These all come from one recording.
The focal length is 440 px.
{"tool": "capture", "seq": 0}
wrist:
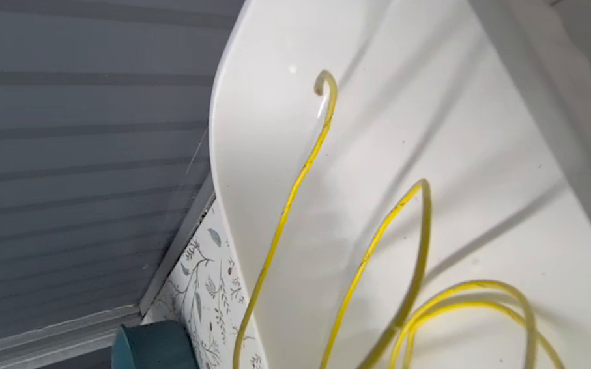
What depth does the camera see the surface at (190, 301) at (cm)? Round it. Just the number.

50

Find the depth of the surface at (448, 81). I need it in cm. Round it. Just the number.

17

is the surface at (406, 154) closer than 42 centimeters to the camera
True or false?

true

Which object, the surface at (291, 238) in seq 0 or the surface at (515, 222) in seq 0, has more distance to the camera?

surface at (291, 238) in seq 0

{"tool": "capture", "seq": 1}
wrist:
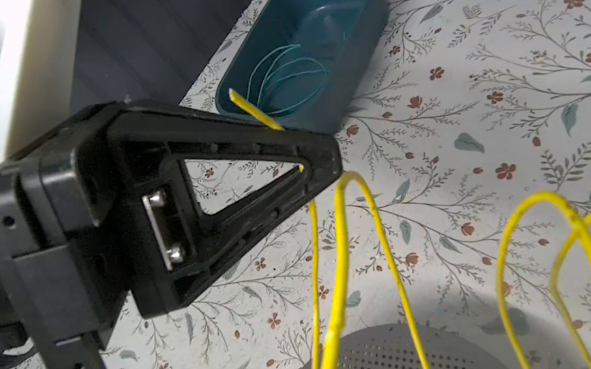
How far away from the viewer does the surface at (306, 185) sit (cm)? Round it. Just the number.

17

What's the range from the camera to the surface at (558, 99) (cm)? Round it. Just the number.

39

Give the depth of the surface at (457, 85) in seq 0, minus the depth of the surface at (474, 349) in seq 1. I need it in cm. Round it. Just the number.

-9

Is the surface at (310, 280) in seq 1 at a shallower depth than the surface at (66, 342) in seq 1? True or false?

false

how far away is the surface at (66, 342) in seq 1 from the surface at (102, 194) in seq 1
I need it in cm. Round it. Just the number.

4

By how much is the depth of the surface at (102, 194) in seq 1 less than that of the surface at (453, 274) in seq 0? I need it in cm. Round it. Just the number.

5

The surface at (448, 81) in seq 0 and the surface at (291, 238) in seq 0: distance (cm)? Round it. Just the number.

10

